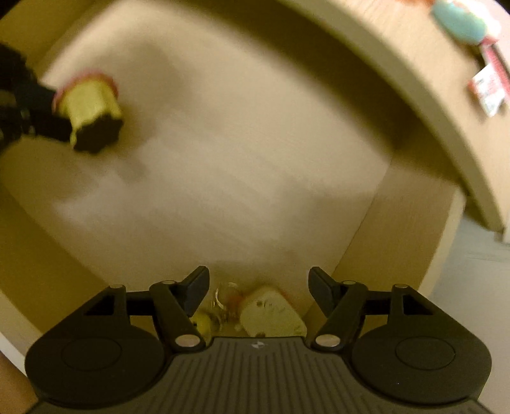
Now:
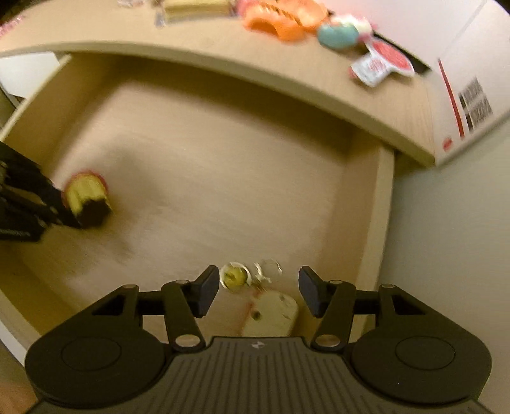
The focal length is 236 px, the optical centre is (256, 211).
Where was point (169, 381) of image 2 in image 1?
on the gripper
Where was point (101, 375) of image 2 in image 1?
on the gripper
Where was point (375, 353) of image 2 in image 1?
on the gripper
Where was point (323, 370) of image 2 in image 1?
on the gripper
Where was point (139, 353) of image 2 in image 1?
on the gripper
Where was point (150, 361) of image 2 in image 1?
on the gripper
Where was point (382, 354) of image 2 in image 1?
on the gripper
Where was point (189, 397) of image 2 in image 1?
on the gripper
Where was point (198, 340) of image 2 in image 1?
on the gripper
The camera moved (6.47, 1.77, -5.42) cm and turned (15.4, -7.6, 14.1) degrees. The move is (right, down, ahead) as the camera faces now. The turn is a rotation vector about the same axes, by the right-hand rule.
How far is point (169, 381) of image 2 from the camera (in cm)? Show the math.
In image 1: it moves with the camera, so can't triangulate
Depth by eye ≈ 3.9 cm
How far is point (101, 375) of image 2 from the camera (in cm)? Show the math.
In image 1: it moves with the camera, so can't triangulate
Depth by eye ≈ 3.5 cm
